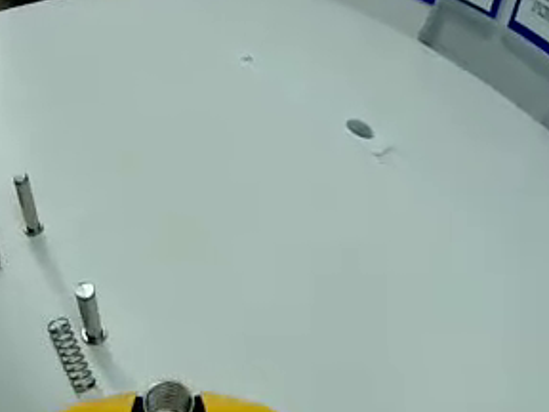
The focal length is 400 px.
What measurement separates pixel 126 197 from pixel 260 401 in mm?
205

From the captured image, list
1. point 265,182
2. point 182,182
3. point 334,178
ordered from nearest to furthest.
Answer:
point 182,182 < point 265,182 < point 334,178

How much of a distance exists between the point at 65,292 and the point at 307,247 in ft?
0.657

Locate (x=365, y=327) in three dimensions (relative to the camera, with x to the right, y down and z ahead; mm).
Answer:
(75, 93, 302)

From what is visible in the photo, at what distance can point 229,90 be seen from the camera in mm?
510

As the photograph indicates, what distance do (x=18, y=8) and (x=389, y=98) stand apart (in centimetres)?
74.3

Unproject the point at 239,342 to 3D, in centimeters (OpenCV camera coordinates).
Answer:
(-2.1, 9.4, 26.7)

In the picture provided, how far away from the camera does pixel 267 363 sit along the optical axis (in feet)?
0.855

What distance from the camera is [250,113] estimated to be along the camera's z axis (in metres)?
0.479

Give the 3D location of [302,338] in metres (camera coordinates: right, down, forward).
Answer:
(0.023, 0.095, 0.282)

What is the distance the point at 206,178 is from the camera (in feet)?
1.240

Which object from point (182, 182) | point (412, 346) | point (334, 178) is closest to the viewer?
point (412, 346)

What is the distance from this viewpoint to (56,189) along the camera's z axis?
0.320 metres

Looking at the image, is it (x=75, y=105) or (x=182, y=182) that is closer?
(x=182, y=182)

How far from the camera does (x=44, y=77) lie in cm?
45.1

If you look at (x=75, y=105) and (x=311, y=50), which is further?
(x=311, y=50)

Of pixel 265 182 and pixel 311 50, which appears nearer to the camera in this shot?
pixel 265 182

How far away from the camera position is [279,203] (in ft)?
1.236

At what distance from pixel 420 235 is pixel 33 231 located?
0.362 meters

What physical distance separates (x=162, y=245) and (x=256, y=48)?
17.52 inches

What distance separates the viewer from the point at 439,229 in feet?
1.352

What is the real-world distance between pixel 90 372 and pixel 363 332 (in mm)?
200

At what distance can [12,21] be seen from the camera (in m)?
0.581
